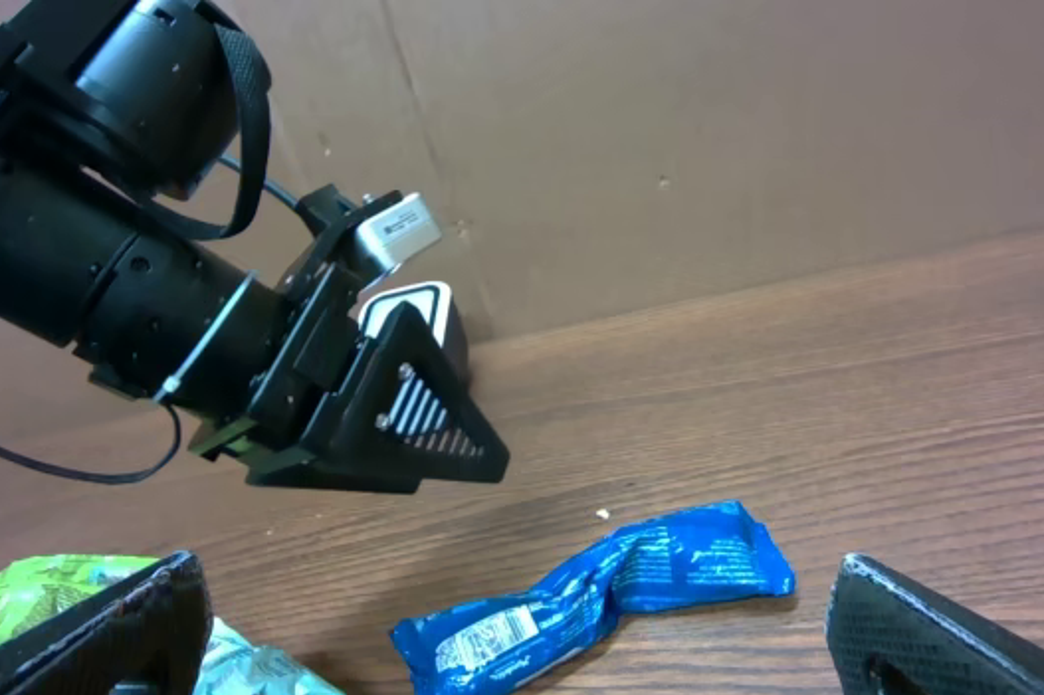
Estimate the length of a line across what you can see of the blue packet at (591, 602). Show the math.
True size ≈ 17.9 cm
Endpoints: (411, 669), (770, 537)
Apparent size = sqrt((770 - 411)^2 + (669 - 537)^2) = 382 px
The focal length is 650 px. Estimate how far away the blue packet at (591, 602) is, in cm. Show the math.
Distance = focal length * true size / apparent size = 650 * 17.9 / 382 = 30.5 cm
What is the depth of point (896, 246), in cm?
57.1
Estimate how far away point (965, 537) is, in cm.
29.8
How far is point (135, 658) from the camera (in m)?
0.078
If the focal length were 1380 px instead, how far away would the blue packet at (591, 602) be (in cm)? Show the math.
Distance = focal length * true size / apparent size = 1380 * 17.9 / 382 = 64.7 cm
